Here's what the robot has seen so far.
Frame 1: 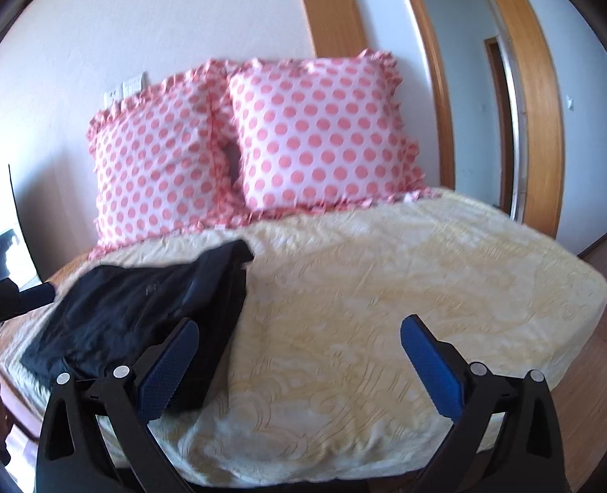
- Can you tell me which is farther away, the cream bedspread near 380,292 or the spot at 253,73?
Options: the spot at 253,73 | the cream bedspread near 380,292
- the spot at 253,73
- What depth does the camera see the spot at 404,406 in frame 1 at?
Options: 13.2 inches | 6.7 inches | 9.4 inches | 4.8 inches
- 4.8 inches
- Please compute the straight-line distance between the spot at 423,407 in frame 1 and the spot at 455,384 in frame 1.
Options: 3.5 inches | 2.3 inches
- 3.5 inches
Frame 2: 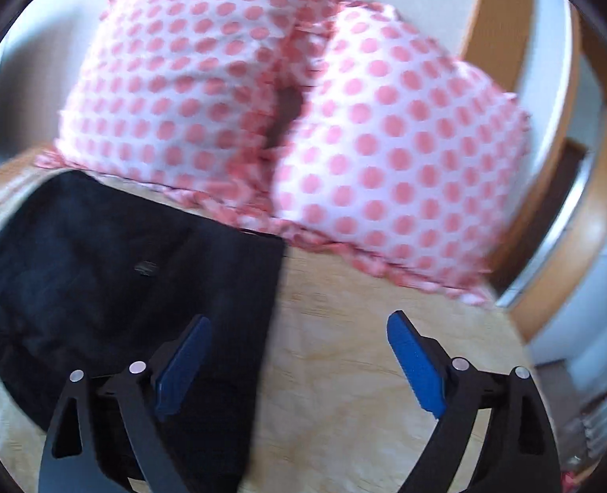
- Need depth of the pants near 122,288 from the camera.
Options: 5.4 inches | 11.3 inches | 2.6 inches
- 5.4 inches
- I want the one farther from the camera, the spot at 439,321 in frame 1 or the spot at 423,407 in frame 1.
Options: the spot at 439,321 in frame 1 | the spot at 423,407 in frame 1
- the spot at 439,321 in frame 1
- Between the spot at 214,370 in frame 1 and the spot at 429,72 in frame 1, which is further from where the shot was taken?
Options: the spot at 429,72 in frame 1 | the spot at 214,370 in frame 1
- the spot at 429,72 in frame 1
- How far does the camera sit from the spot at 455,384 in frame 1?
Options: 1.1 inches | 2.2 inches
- 2.2 inches
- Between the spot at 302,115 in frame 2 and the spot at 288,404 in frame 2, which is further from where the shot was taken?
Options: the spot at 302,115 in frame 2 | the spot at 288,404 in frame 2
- the spot at 302,115 in frame 2
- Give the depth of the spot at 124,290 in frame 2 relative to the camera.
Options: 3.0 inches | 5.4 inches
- 5.4 inches
